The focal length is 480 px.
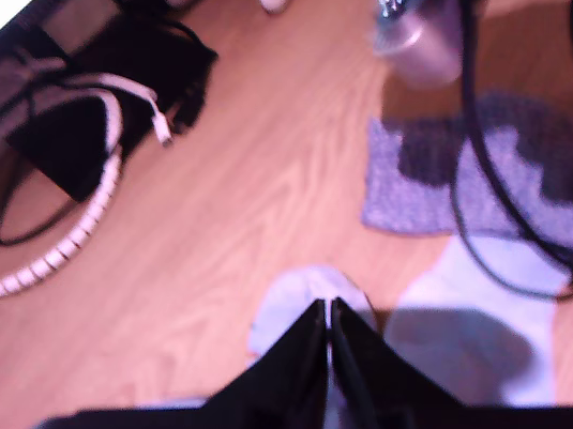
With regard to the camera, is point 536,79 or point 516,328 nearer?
point 516,328

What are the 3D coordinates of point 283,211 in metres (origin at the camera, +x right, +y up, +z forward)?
(-0.002, 0.002, 0.336)

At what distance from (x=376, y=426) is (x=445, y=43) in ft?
0.482

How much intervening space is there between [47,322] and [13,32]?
0.216 m

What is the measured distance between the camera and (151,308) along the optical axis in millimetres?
338

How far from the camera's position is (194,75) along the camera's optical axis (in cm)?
44.0

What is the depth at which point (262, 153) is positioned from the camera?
37.0 centimetres

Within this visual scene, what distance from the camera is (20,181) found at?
0.466 meters

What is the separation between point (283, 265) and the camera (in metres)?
0.314

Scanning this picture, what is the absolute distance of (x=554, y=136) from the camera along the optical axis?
0.877 feet

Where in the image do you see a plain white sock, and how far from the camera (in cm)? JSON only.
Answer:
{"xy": [477, 320], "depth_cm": 25.1}

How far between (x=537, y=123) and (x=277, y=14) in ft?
0.884

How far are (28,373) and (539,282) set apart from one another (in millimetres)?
336

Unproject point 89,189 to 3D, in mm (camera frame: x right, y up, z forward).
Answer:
(-164, 21, 415)

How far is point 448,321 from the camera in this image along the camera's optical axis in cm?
25.6

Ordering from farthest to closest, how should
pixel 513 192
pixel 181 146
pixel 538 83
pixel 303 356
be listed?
1. pixel 181 146
2. pixel 538 83
3. pixel 513 192
4. pixel 303 356

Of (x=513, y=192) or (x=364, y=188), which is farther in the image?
(x=364, y=188)

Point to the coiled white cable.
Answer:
(79, 234)

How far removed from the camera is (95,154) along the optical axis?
1.402ft
